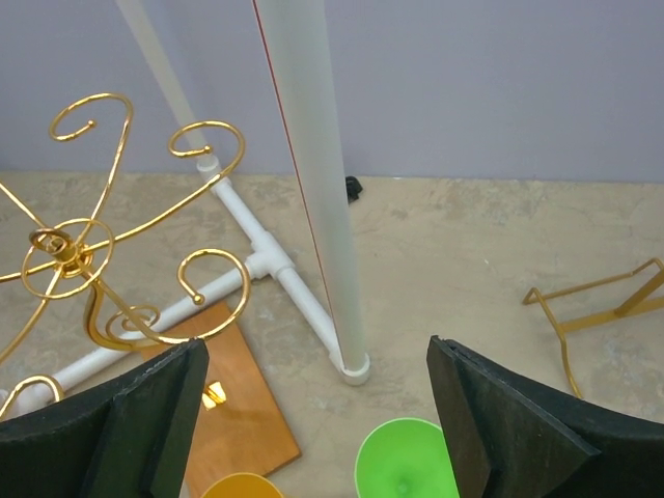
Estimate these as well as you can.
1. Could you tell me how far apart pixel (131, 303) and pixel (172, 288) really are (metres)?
0.059
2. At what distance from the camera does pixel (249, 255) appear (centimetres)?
60.0
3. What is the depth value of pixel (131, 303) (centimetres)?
60.8
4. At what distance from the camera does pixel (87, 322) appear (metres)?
0.314
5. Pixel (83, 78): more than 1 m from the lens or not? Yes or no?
No.
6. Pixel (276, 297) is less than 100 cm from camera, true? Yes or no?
Yes.
